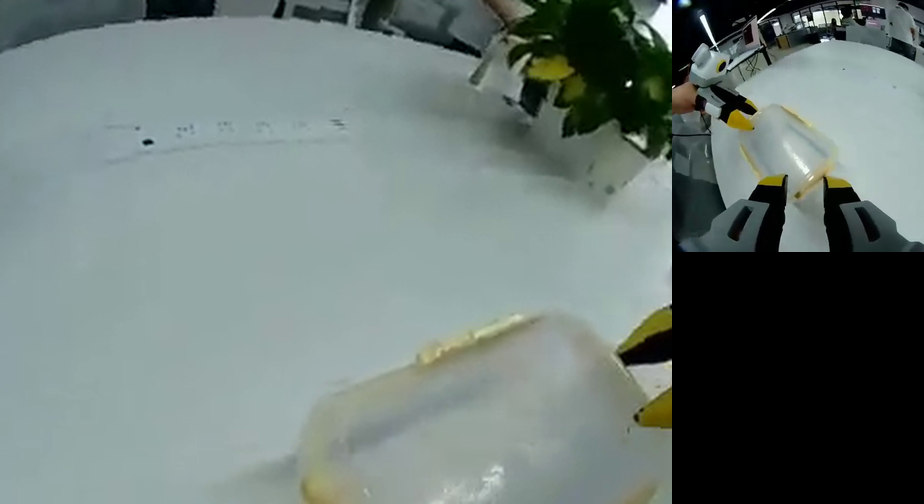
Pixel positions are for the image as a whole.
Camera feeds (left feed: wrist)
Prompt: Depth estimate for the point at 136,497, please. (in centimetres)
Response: Estimated at 15.0 centimetres.

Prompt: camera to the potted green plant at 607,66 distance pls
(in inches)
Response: Maybe 17.0 inches.

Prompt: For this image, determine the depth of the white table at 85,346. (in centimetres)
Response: That's 20.0 centimetres.

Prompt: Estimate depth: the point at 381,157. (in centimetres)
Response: Depth: 42.1 centimetres.

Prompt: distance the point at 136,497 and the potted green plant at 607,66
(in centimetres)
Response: Estimated: 65.4 centimetres.

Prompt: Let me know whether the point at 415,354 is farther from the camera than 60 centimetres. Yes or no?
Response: No

